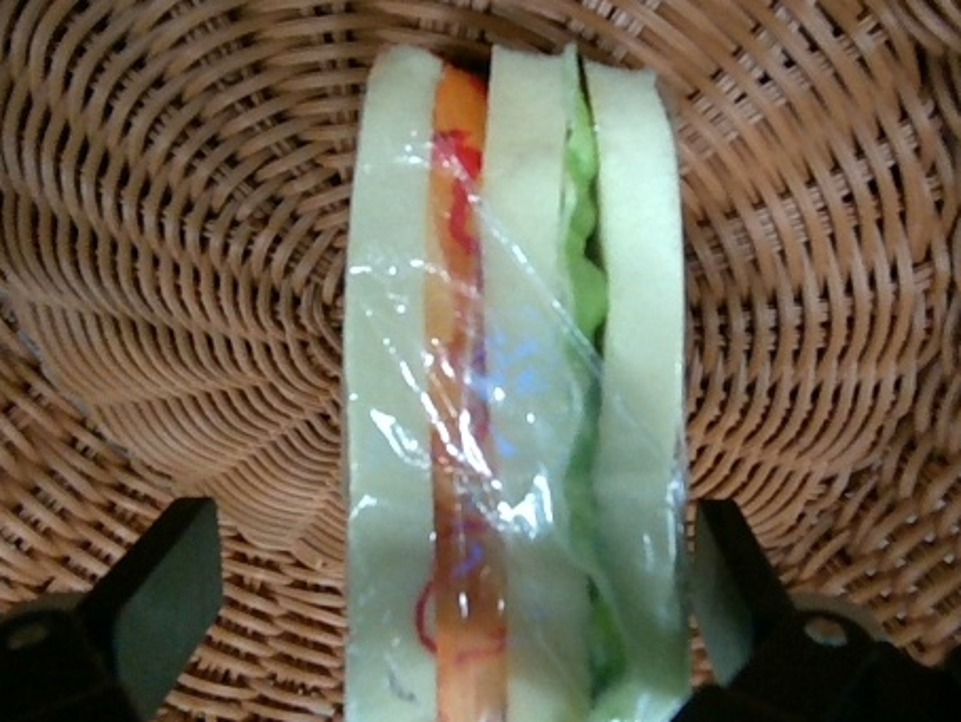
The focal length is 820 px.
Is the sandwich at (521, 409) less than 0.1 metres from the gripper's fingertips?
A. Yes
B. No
A.

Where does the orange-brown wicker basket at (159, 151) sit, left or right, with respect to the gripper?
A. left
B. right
A.

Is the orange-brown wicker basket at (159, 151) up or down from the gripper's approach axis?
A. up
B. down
A.

